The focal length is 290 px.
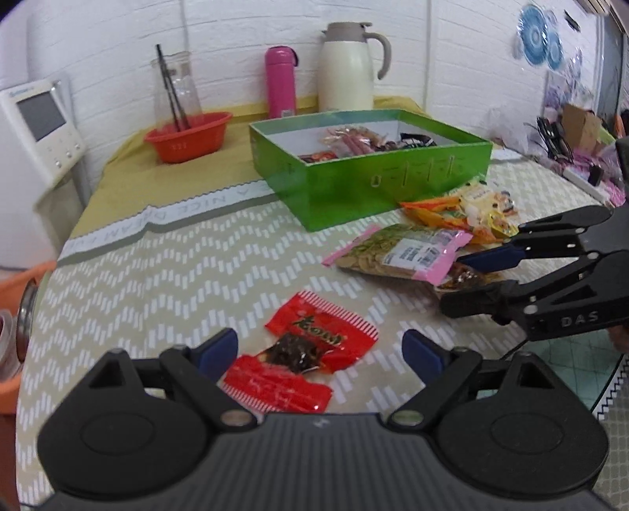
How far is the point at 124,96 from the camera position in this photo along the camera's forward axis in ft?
1.514

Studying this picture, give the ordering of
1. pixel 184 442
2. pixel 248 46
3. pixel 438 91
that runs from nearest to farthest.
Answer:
pixel 184 442 → pixel 248 46 → pixel 438 91

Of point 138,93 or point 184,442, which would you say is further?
point 138,93

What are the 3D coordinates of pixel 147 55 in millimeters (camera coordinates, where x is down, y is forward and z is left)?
(-452, 432, 386)

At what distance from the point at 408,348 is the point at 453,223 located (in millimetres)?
169

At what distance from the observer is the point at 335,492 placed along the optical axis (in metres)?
0.038

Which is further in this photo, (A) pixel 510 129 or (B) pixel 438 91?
(A) pixel 510 129

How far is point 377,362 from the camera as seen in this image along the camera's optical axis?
174mm

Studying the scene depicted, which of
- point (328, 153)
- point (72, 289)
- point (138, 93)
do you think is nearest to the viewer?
point (72, 289)

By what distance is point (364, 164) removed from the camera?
0.859ft

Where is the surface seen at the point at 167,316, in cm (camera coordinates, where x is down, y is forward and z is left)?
(4.2, 20.2, 12.1)

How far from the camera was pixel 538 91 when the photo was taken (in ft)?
3.090

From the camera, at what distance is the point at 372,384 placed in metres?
0.163

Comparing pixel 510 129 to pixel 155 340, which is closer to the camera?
pixel 155 340

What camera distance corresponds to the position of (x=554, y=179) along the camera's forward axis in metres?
0.441

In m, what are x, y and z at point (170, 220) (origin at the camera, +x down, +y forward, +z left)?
(-0.048, 0.311, 0.182)

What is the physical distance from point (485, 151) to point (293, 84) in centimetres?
44.1

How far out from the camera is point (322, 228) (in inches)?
11.26

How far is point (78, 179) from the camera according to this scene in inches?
19.55

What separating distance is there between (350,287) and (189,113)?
480 mm

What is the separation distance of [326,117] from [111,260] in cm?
36.8

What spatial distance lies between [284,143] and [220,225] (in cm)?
19.4

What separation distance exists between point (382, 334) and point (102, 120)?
71.5cm
